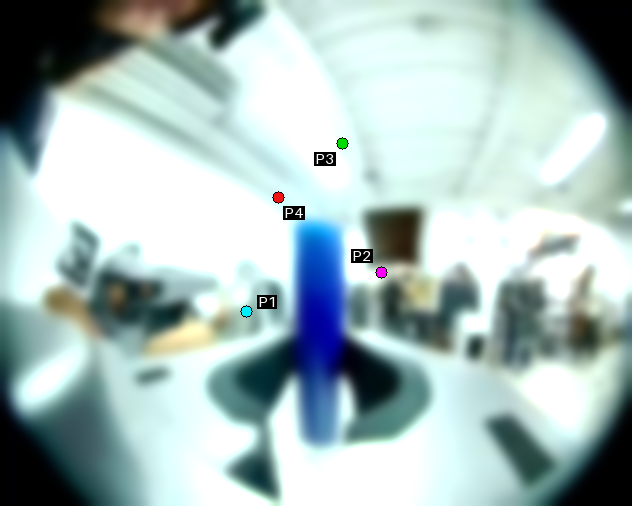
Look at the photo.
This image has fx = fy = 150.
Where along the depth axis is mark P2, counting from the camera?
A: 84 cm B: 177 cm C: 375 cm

B

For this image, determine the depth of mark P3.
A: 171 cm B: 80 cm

A

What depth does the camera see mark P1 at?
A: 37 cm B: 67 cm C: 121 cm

C

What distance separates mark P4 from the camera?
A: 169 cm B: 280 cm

B

